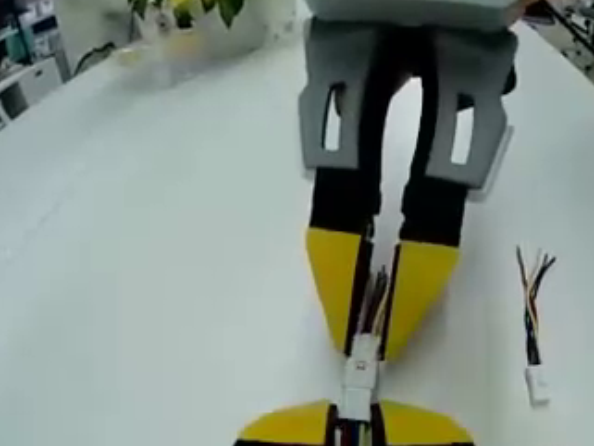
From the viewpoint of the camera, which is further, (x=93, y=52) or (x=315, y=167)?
(x=93, y=52)

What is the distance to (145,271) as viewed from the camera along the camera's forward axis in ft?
0.794

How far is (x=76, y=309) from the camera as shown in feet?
0.740

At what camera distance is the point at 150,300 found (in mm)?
220

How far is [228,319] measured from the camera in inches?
7.86

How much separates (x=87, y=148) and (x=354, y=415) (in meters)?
0.465

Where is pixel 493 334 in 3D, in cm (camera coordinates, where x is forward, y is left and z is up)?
(16.0, -8.9, -5.2)

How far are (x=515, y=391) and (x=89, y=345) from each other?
8.83 inches

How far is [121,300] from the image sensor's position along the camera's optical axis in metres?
0.225

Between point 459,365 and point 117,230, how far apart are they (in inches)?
10.12

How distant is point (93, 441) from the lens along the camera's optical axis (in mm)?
152

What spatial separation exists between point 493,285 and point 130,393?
0.636ft

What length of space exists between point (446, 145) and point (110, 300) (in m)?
0.213

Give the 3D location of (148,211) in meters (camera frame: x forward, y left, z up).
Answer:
(0.296, 0.118, 0.009)

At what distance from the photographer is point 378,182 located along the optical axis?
149mm

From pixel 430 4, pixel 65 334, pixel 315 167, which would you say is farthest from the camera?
pixel 65 334

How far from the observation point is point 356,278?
140mm

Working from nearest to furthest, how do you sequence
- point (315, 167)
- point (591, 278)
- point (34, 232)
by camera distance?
point (315, 167) → point (591, 278) → point (34, 232)

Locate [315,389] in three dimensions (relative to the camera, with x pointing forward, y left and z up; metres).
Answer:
(0.160, -0.006, -0.072)

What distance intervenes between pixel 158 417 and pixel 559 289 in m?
0.210

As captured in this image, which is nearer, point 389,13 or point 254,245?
point 389,13

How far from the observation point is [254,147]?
0.346 metres

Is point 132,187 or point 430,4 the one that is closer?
point 430,4
